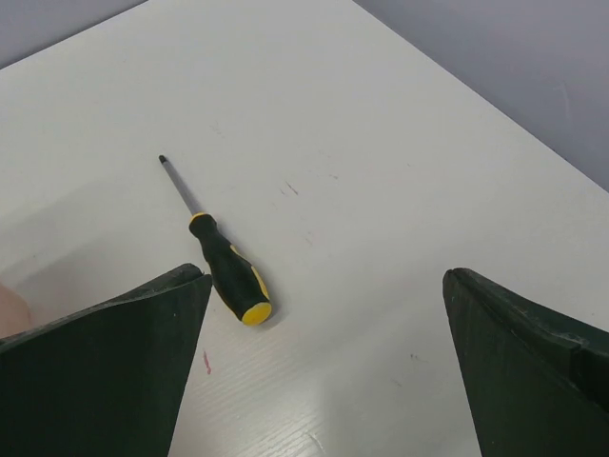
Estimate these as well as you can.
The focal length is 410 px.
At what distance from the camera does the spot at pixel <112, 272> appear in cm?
31.0 centimeters.
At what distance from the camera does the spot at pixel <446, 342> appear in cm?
23.9 centimeters.
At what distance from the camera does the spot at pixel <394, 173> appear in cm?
31.1 centimeters.
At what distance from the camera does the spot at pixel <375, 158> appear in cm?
32.2 centimeters.
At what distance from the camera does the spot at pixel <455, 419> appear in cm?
21.7 centimeters.
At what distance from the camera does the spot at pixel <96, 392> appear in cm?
8.3 centimeters.
